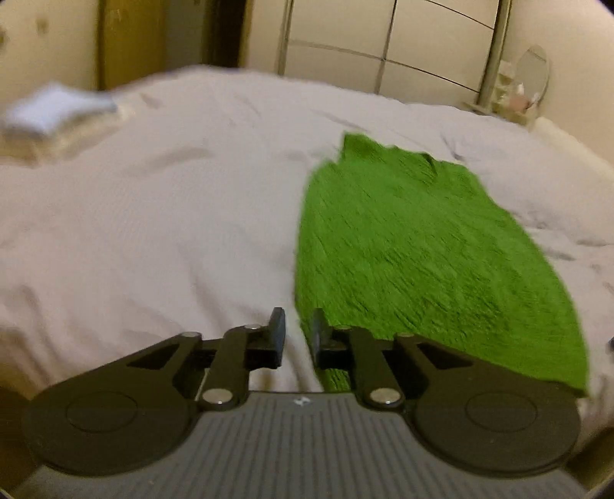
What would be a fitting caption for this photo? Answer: A gripper's view of a green cloth spread over a pale bed.
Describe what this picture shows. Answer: A dark gripper at the bottom of the frame faces a bed with a pale sheet and a green cloth lying on it, with light panels in the blurry background.
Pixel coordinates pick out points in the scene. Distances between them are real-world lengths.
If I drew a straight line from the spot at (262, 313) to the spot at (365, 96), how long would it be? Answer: Close to 43.1 inches.
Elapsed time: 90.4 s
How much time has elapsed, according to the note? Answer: The elapsed time is 90.4 seconds.
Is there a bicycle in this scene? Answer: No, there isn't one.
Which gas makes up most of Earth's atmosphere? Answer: Nitrogen makes up most of Earth's atmosphere.
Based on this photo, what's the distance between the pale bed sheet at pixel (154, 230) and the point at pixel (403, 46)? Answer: 83.2 inches
